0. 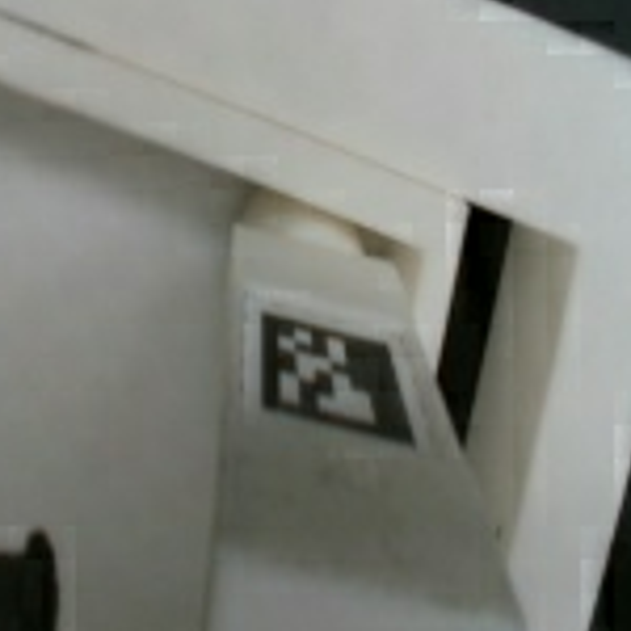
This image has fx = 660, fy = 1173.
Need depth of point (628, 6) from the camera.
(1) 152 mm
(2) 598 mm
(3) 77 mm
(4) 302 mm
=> 1
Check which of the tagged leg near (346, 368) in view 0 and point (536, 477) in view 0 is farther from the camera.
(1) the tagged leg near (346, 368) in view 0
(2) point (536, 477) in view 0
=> 2
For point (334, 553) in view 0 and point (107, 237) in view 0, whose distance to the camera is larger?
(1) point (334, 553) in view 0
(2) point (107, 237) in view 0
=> 2
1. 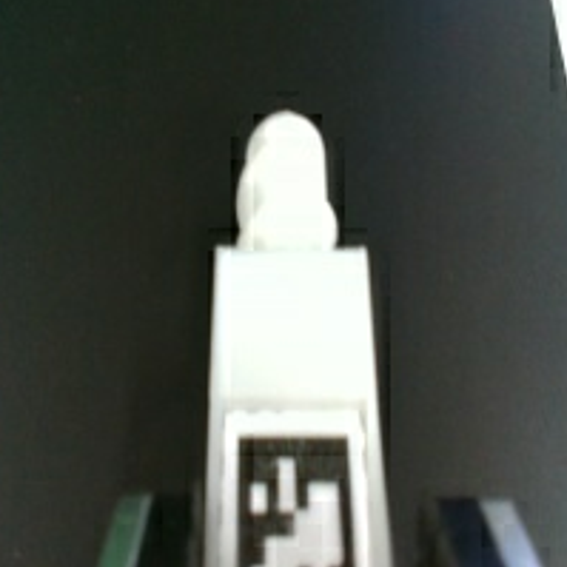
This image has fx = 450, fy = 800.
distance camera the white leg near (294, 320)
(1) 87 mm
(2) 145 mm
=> 1
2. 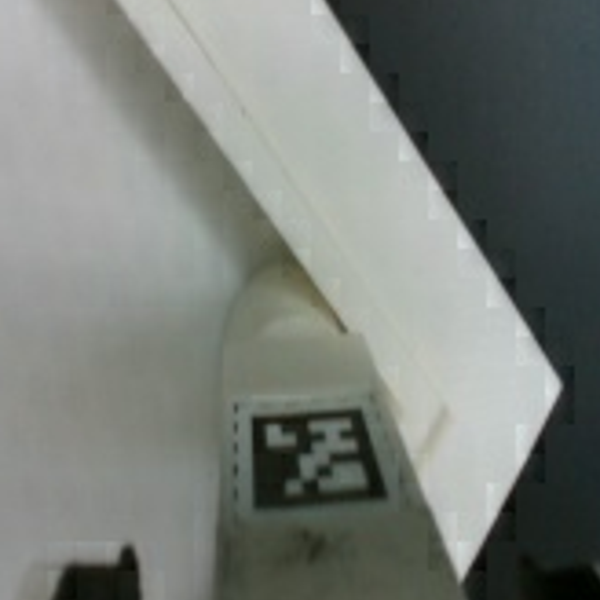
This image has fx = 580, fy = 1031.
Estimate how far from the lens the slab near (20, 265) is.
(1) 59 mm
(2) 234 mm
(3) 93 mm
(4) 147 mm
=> 4
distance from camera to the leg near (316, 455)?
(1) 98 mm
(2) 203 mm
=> 1
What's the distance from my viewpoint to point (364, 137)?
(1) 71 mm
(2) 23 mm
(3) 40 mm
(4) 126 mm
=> 4
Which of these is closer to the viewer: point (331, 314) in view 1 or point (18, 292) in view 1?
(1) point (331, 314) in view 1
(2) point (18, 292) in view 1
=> 1
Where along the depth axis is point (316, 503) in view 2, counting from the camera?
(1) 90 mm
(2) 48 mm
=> 1
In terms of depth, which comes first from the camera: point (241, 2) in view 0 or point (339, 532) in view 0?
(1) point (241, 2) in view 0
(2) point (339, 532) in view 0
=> 2
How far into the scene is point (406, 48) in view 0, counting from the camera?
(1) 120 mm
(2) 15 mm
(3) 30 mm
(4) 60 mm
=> 1
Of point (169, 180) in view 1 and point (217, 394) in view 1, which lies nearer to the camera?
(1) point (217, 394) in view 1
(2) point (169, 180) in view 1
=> 1
